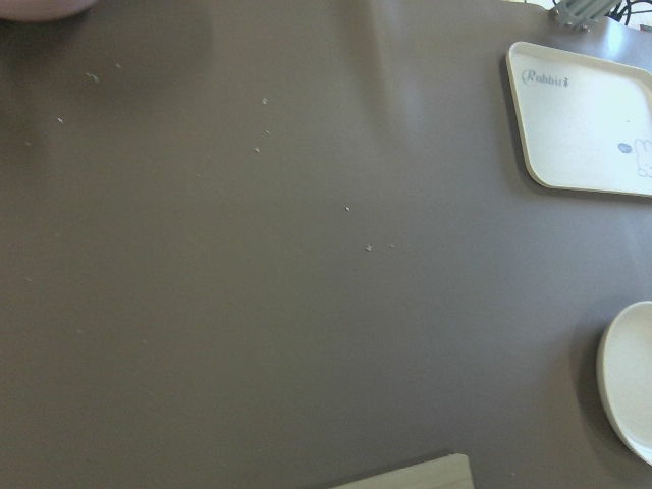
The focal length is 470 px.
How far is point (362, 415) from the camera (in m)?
0.452
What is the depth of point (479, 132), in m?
0.607
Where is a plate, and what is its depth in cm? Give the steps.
Location: (626, 346)
Opposite edges: (624, 310), (624, 442)
Size in the image = 442 - 310 = 132 px
Actual size ≈ 15.2 cm
Distance from the camera = focal length * actual size / size in the image = 470 * 15.2 / 132 = 54.1 cm
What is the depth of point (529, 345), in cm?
54.3
